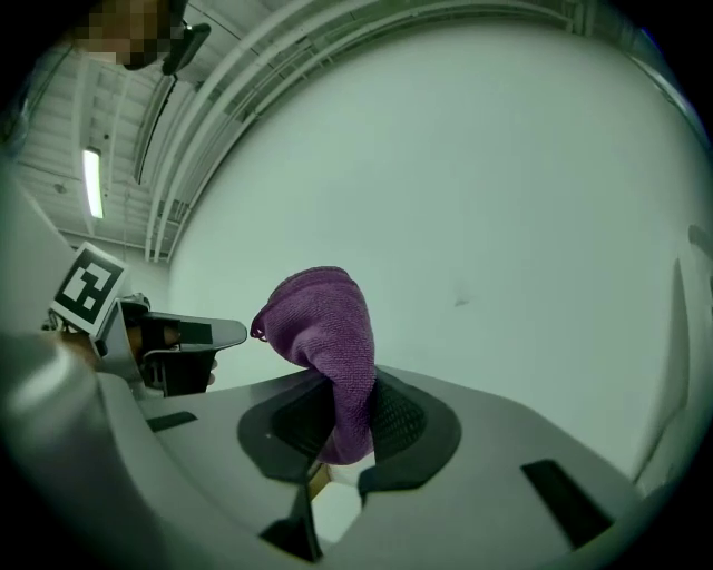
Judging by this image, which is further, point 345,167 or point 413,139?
point 345,167

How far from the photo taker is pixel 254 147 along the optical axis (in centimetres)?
91.0

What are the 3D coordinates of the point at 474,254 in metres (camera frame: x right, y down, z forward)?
(0.239, -0.053, 0.295)

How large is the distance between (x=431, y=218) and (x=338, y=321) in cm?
34.6

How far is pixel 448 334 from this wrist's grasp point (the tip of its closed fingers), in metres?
0.275

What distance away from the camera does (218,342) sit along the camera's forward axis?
15.6 cm

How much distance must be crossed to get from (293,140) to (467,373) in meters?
1.096

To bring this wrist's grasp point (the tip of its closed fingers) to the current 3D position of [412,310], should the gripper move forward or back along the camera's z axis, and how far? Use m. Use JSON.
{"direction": "forward", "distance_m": 0.233}

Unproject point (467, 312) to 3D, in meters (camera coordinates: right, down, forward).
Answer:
(0.217, 0.061, 0.288)

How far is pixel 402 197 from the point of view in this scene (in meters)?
0.379

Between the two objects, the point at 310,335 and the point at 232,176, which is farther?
the point at 232,176

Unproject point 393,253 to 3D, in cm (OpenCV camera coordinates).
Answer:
(8.8, -6.3, 37.4)

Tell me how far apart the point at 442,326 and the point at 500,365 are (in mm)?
140

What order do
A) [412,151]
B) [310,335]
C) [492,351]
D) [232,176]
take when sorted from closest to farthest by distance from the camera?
[310,335], [492,351], [412,151], [232,176]

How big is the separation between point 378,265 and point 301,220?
1.046ft

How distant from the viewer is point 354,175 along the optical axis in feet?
1.500

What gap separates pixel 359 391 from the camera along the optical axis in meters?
0.079

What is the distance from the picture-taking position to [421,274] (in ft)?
1.117

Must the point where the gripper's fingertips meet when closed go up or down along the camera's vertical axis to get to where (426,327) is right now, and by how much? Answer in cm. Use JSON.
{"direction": "down", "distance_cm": 4.3}

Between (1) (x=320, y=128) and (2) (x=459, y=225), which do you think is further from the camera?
(1) (x=320, y=128)

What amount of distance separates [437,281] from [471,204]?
0.617ft

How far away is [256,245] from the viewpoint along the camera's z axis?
25.49 inches

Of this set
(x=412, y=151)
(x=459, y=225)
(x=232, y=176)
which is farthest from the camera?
(x=232, y=176)

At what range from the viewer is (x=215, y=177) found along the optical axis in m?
1.250

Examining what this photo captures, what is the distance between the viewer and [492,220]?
281 millimetres

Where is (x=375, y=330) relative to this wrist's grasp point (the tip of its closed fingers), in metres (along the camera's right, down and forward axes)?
(0.054, 0.058, 0.263)

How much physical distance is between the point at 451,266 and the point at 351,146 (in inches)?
19.82
